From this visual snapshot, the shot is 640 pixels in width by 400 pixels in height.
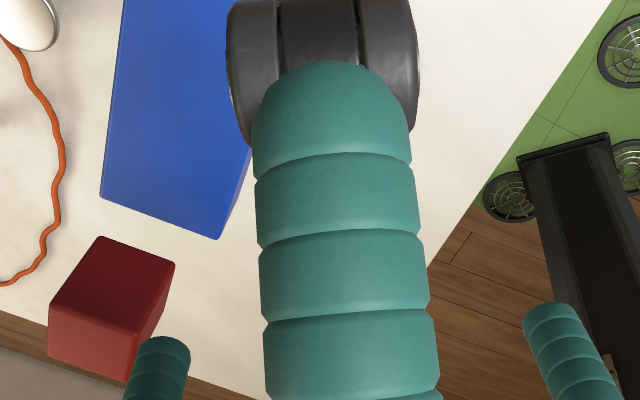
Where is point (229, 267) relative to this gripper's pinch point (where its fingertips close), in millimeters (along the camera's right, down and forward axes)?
(-127, 79, 623)

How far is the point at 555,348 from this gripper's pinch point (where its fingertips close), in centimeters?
5.4

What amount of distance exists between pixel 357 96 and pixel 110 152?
0.181m

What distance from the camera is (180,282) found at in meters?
0.789

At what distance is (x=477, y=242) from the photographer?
63.18 inches

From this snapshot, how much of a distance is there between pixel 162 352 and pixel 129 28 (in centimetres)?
10.0

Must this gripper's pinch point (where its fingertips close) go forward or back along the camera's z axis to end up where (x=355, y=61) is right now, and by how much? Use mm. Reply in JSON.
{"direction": "back", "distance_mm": 86}

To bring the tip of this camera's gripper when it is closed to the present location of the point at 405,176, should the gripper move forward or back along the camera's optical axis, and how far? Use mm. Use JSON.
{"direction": "back", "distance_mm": 87}

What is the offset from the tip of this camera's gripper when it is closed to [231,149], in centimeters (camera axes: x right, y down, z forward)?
(-3.7, -2.9, 6.5)

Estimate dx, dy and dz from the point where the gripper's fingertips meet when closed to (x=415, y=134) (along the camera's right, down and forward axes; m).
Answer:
(0.094, -0.080, 0.458)

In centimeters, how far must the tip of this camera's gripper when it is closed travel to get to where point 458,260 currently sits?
158.4

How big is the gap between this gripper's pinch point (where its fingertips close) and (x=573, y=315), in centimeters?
5.9

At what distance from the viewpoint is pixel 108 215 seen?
733 mm

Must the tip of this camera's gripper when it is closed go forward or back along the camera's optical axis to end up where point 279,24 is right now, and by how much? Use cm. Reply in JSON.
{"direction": "back", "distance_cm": 8.4}

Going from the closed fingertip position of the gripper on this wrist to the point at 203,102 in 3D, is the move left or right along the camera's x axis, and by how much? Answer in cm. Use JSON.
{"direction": "left", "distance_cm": 4.5}

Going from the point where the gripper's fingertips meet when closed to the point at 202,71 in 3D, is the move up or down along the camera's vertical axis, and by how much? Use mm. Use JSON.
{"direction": "up", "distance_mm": 52}

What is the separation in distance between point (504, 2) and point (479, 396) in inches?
71.14

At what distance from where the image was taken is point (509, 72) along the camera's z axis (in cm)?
53.4

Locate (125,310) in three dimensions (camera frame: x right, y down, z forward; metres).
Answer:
(-0.063, 0.036, 0.184)

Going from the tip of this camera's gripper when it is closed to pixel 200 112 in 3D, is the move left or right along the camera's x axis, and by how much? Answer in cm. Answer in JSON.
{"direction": "left", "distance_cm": 4.6}
